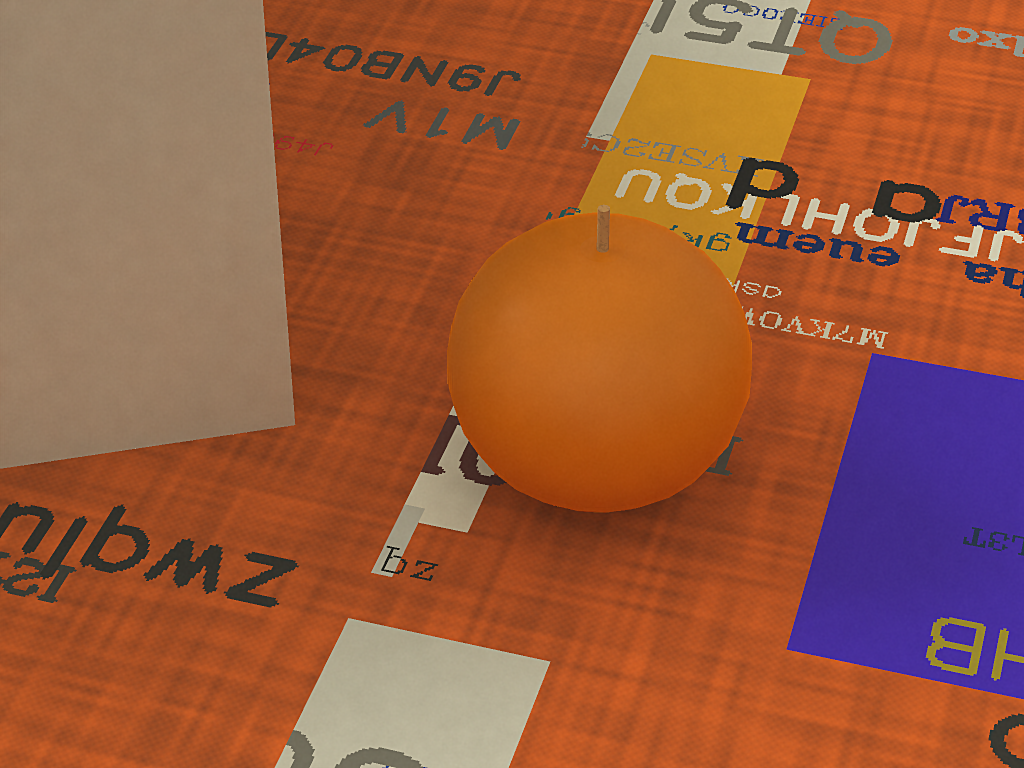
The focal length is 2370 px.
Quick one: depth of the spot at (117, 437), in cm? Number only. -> 52.4
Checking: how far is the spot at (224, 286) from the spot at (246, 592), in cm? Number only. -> 6.6
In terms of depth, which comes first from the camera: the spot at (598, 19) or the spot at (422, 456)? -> spot at (422, 456)
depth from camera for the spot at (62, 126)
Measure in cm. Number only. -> 47.2
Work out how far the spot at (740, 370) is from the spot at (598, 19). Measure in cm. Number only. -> 20.8
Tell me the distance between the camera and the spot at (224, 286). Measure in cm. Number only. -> 50.5
